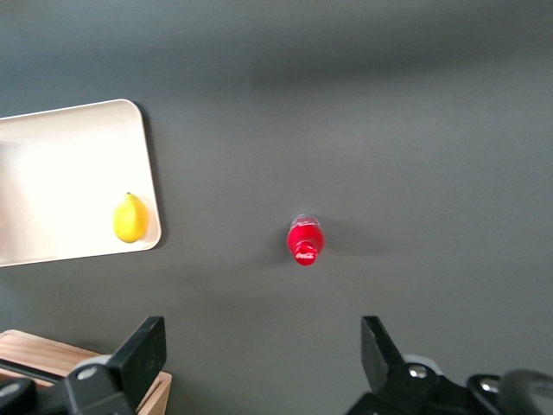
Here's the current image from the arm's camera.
**Question:** Please, the length of the yellow lemon? I need it in cm. Roughly is fine. Say it as you would aloud.
**Answer:** eight centimetres

**Question:** which one is more distant the bottle or the tray seen at x=72, y=162
**Answer:** the tray

**Question:** how far away is the yellow lemon from the camera in this shot
I need it in cm. Roughly is fine. Say it as you would aloud.
**Answer:** fifty-six centimetres

